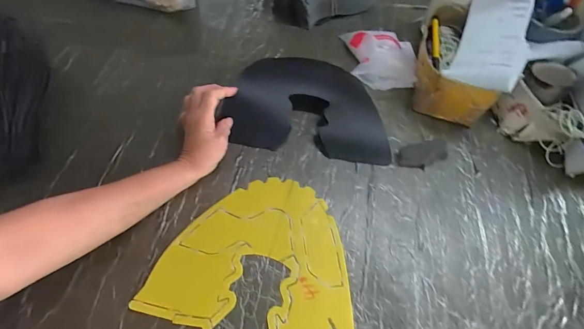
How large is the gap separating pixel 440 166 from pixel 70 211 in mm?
505

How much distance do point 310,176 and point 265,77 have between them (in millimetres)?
185

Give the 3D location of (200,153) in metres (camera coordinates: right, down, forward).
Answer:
(-0.124, -0.015, 0.438)

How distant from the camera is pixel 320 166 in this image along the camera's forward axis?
502 mm

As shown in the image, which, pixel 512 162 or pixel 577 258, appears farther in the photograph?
pixel 512 162

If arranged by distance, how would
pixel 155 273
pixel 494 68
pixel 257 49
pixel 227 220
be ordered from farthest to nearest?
pixel 257 49 > pixel 494 68 > pixel 227 220 > pixel 155 273

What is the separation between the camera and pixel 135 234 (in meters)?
0.43

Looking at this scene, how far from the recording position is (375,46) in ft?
1.83

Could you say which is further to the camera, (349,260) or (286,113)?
(286,113)

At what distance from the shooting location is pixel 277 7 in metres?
0.65

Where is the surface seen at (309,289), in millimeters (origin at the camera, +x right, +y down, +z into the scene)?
(23, 159, 409)

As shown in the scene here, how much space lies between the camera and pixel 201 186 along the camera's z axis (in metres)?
0.46

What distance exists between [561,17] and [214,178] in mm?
585

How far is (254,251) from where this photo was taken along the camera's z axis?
0.43m

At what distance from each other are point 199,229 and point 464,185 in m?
0.40

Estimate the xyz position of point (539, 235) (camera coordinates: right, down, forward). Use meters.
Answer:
(0.357, 0.103, 0.466)

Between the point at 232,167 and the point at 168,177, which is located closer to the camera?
the point at 168,177

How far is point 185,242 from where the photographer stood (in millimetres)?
424

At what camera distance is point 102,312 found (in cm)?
37.8

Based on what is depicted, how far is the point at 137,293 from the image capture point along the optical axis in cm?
38.8

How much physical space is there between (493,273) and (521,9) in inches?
16.80

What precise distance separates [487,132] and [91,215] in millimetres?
598

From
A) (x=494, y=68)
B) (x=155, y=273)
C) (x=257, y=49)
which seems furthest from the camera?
(x=257, y=49)
